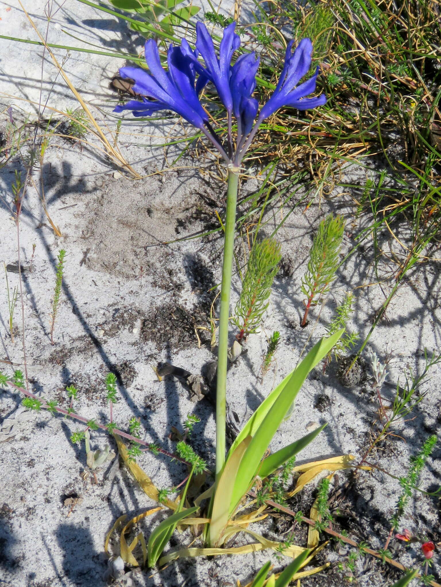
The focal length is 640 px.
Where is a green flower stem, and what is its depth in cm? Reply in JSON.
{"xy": [225, 320], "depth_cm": 42.9}
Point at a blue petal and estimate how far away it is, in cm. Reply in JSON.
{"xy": [217, 64], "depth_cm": 39.4}
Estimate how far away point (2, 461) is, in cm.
55.9
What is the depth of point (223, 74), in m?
0.40
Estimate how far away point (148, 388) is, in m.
0.62
